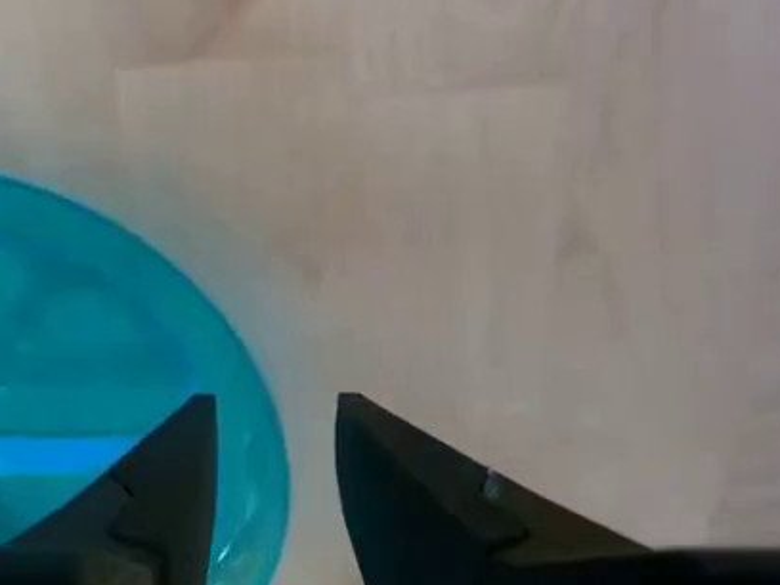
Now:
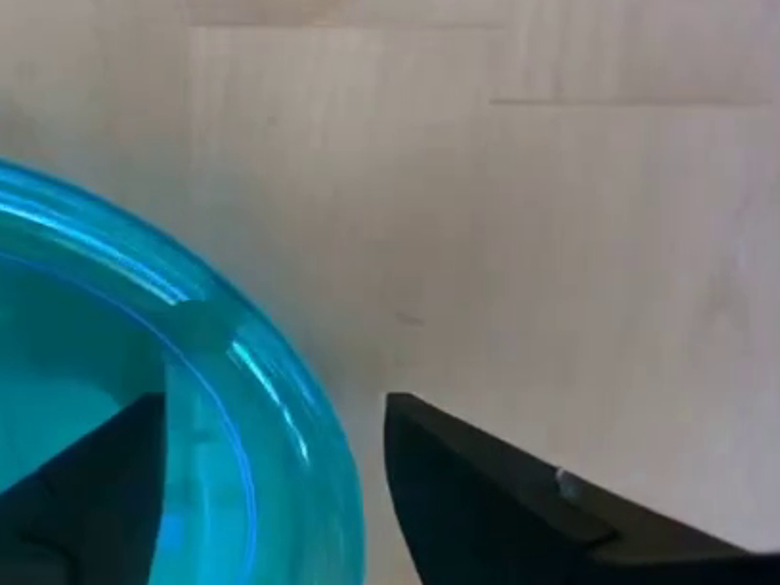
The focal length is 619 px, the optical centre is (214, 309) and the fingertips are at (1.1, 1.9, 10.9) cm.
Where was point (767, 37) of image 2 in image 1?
[557, 29]
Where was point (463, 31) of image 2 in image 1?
[312, 51]
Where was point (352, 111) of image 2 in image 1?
[240, 120]
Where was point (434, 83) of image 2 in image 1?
[298, 92]
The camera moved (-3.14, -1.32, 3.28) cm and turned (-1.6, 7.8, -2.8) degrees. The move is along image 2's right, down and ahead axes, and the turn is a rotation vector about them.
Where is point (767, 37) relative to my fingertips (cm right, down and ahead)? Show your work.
Same point in image 1: (557, 29)
Lens distortion: small
Corrected for the turn = (557, 29) rotated by (1.6, -7.8, 2.8) degrees = (470, 41)
Shift in x = 470 - 767 = -297 px
Pixels from centre = 470 - 214 = 256 px
Depth = (focal length * move right - pixels from centre * move ahead) / shift = (619 * (-3.14) - 256 * 3.28) / (-297) = (-1943.66 - 839.68) / (-297) = -2783.34 / (-297) = 9.4 cm
Right of the camera ~ 8.5 cm
Down from the camera ~ -4.2 cm
From the fingertips = (right, down, depth) - fingertips = (8.5, -4.2, 9.4) - (1.1, 1.9, 10.9) = (7.4, -6.1, -1.5) cm
Would the fingertips close on that exact spot? no
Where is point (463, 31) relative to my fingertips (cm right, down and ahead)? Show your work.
Same point in image 1: (312, 51)
Lens distortion: small
Corrected for the turn = (312, 51) rotated by (1.6, -7.8, 2.8) degrees = (240, 37)
Shift in x = 240 - 463 = -223 px
Pixels from centre = 240 - 214 = 26 px
Depth = (focal length * move right - pixels from centre * move ahead) / shift = (619 * (-3.14) - 26 * 3.28) / (-223) = (-1943.66 - 85.28) / (-223) = -2028.94 / (-223) = 9.1 cm
Right of the camera = (x - centre x) * depth / focal length = (463 - 214) * 9.1 / 619 = 3.7 cm
Down from the camera = (y - centre y) * depth / focal length = (31 - 309) * 9.1 / 619 = -4.1 cm
From the fingertips = (right, down, depth) - fingertips = (3.7, -4.1, 9.1) - (1.1, 1.9, 10.9) = (2.6, -6.0, -1.8) cm
Would the fingertips close on that exact spot? no
